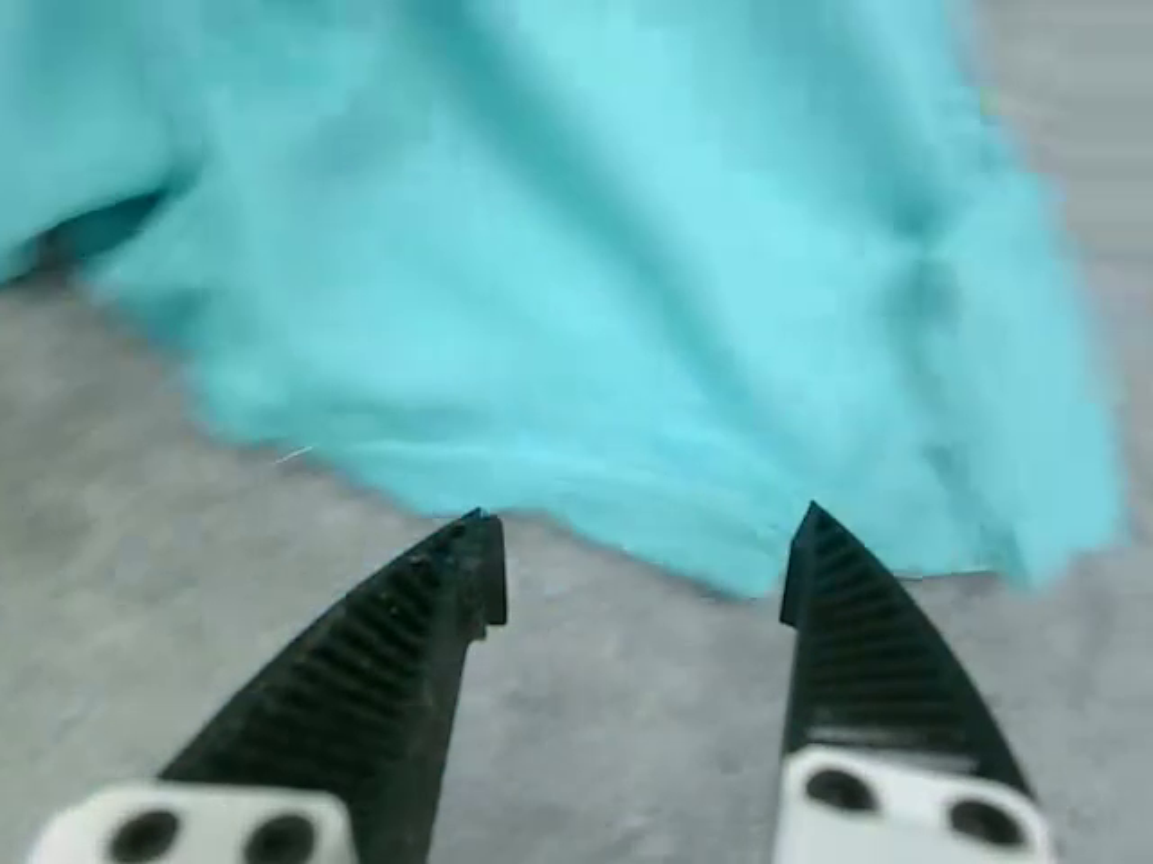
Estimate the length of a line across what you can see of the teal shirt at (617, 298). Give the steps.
Actual size ≈ 26.5 cm
Edge pixels: (98, 298), (1080, 298)
Size in the image = 1080 - 98 = 982 px
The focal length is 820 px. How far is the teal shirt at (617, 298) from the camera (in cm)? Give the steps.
Depth = focal length · actual size / size in the image = 820 · 26.5 / 982 = 22.1 cm
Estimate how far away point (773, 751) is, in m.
0.262
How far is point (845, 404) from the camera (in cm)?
23.5
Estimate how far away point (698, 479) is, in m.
0.233
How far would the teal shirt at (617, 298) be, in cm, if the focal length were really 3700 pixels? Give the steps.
Depth = focal length · actual size / size in the image = 3700 · 26.5 / 982 = 99.8 cm
